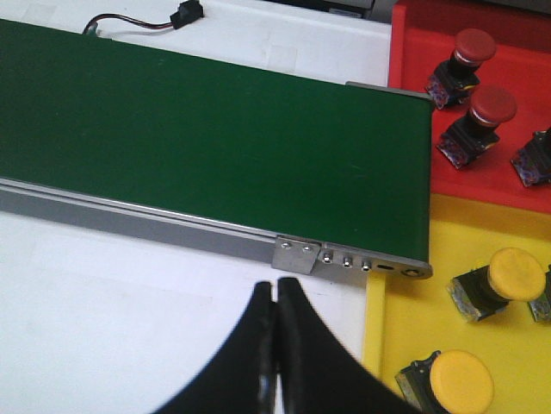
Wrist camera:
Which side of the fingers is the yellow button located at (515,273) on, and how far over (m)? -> 0.163 m to the right, approximately.
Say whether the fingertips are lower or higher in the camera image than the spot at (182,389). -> The fingertips are higher in the camera image.
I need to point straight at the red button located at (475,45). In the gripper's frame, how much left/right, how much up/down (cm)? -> It's 18.4 cm to the right and 6.5 cm up.
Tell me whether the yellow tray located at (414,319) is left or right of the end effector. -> right
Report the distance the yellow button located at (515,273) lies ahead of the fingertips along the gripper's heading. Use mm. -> Estimated 153 mm.
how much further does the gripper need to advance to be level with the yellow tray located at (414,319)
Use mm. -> 189 mm.
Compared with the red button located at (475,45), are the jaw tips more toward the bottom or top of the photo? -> The jaw tips are nearer the bottom of the photo than the red button located at (475,45).
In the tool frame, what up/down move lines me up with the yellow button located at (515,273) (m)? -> Shift 0.080 m down.
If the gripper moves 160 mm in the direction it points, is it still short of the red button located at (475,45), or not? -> yes
